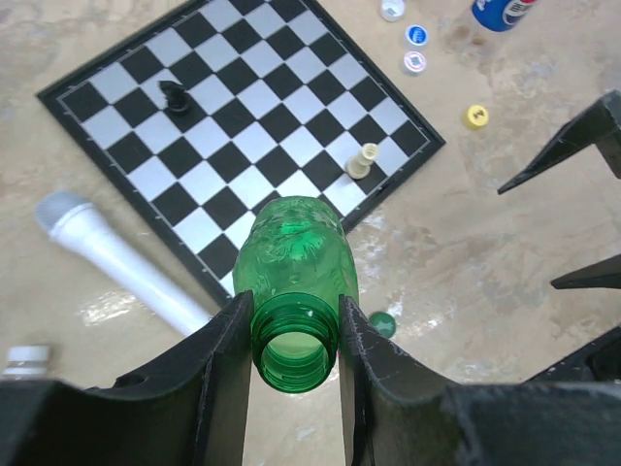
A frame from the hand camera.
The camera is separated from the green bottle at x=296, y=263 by 153 mm.
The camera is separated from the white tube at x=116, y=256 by 351 mm.
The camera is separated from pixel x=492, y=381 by 430 mm.
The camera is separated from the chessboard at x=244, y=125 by 409 mm.
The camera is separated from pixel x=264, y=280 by 152 mm.
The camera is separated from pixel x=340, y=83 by 438 mm.
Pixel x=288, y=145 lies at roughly 414 mm from the camera.
